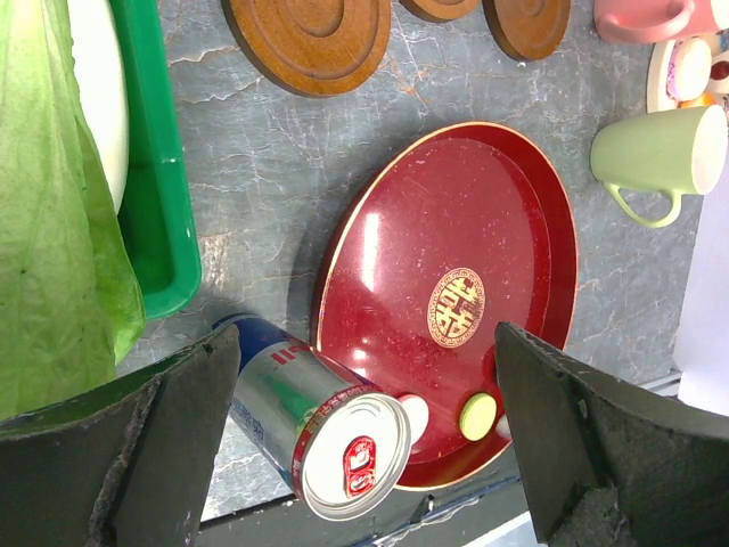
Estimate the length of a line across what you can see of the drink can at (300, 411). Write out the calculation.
Real span ≈ 4.6 cm
Edge pixels: (269, 458), (333, 362)
Span in the image = √((333 − 269)² + (458 − 362)²) = 115 px
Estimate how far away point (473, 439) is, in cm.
41.8
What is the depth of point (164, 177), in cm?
17.9
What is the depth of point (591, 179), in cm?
48.9
